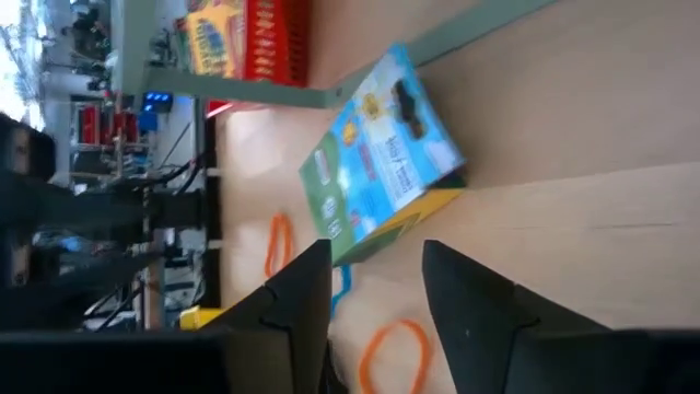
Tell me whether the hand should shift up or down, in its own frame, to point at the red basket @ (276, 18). Up
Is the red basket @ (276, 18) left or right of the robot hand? Left
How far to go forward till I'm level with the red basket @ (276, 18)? 21.3 centimeters
